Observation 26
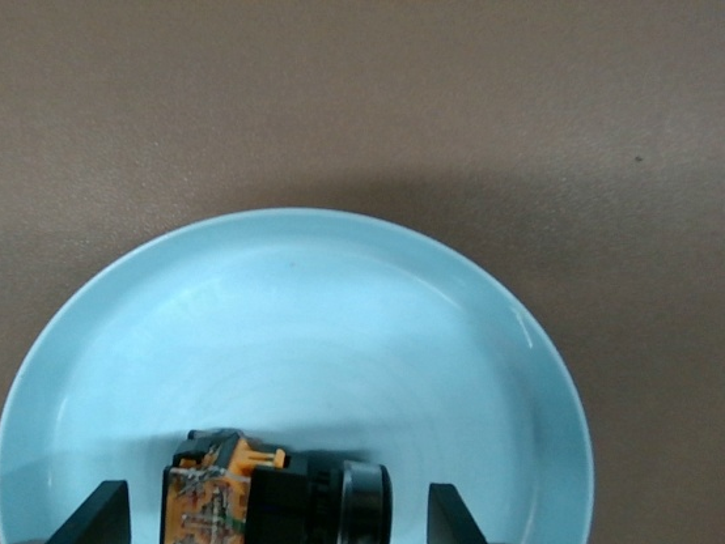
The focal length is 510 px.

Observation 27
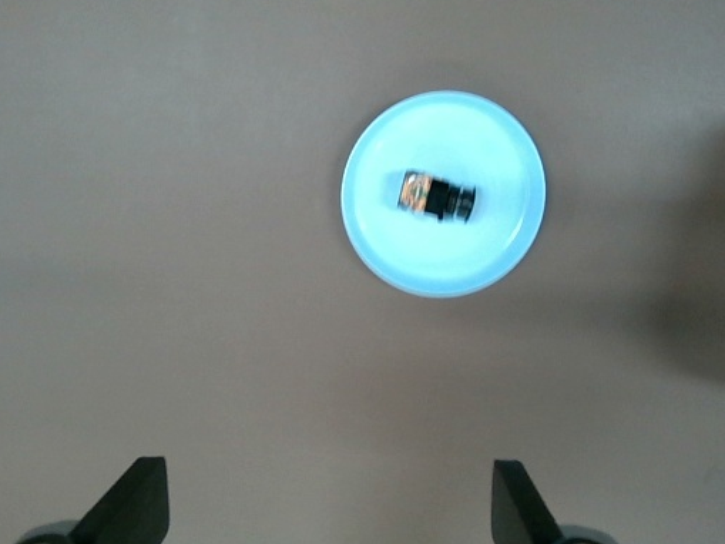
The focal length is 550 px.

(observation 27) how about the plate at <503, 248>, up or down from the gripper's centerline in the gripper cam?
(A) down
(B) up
B
